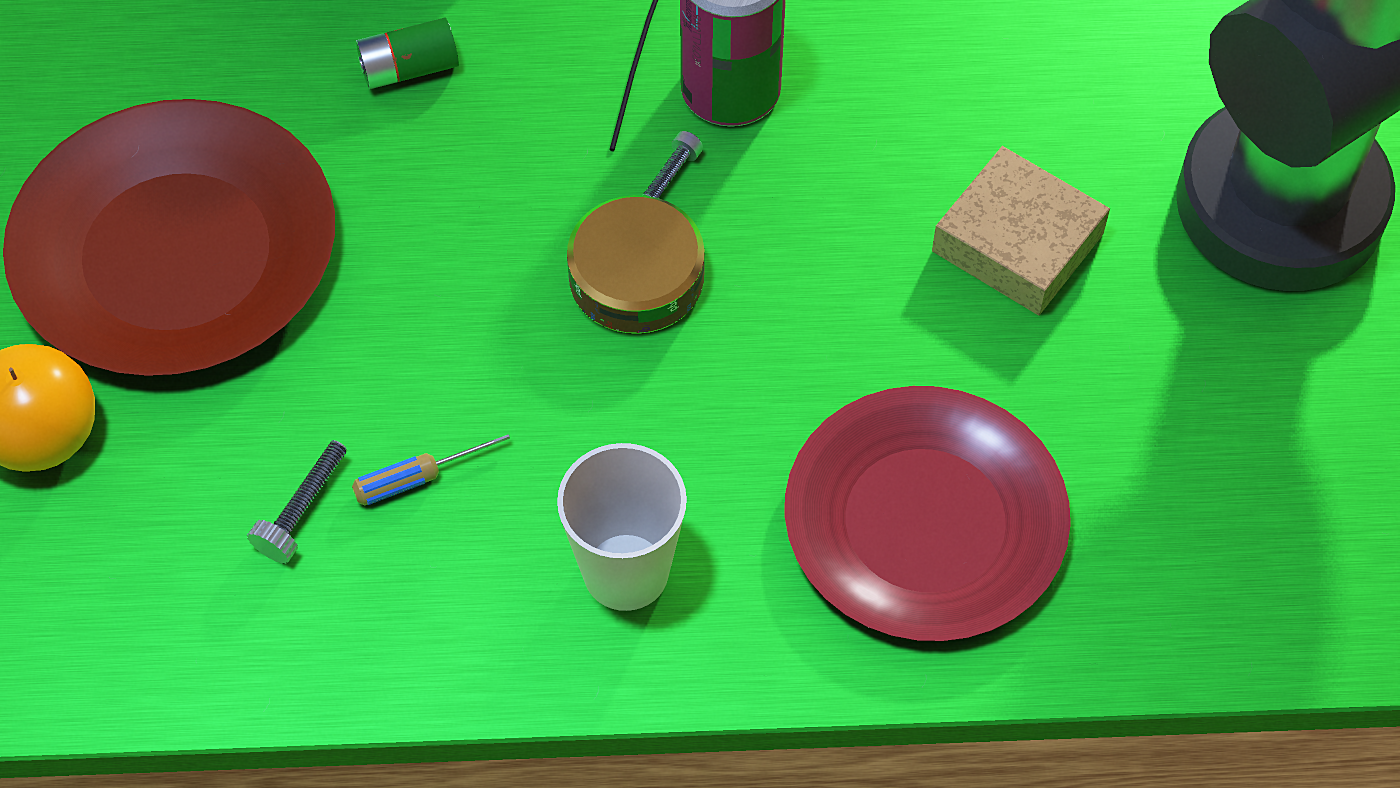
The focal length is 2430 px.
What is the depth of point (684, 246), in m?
1.501
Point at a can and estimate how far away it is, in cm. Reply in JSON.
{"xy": [636, 264], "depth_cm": 149.4}
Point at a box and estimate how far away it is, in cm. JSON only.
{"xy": [1020, 230], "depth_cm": 151.2}
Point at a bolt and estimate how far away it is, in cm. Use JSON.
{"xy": [279, 532], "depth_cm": 141.2}
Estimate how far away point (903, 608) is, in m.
1.406
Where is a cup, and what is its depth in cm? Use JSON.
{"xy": [623, 519], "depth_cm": 142.4}
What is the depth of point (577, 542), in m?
1.336
